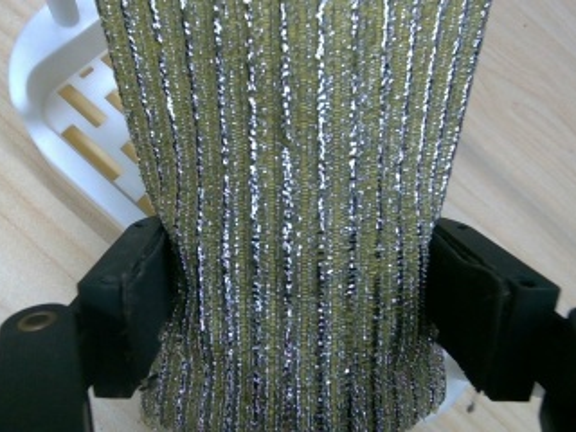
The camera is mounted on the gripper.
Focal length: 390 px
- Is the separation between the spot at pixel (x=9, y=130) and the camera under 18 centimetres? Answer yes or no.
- Yes.
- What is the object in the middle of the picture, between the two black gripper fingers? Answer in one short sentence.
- It is a glittery green and silver scrubbing sponge.
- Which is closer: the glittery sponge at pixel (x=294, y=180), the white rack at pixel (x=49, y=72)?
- The glittery sponge.
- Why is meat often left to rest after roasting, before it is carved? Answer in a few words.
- So it keeps its juices
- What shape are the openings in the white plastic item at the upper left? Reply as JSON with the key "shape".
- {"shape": "rectangular"}
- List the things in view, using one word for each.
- sponge, rack, gripper, table
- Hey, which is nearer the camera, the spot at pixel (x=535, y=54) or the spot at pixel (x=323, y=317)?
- The spot at pixel (x=323, y=317).
